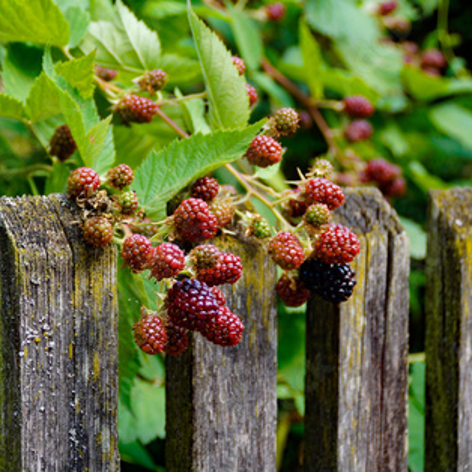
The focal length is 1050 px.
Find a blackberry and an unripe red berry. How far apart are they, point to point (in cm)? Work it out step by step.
Blackberry: pixel (191, 304), depth ≈ 39.0 cm
Unripe red berry: pixel (337, 245), depth ≈ 41.3 cm
Gap across the image ≈ 6.1 cm
Depth gap = 41.3 - 39.0 = 2.3 cm
Distance = √(gap across the image² + depth gap²) = √(6.1² + 2.3²) = 6.5 cm
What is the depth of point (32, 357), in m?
0.40
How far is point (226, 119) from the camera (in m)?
0.45
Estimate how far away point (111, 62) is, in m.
0.51
